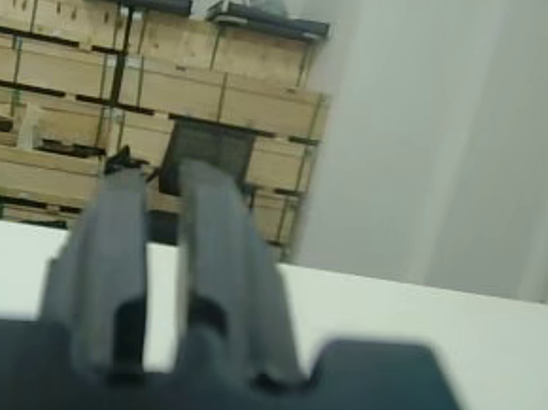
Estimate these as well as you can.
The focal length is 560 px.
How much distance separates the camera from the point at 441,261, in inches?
126.6 in

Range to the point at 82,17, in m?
3.006 m

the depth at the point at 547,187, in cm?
327.1 cm

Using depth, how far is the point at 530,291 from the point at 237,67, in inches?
79.6 in

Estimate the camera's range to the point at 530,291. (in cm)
326.8 cm

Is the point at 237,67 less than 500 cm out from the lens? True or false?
true

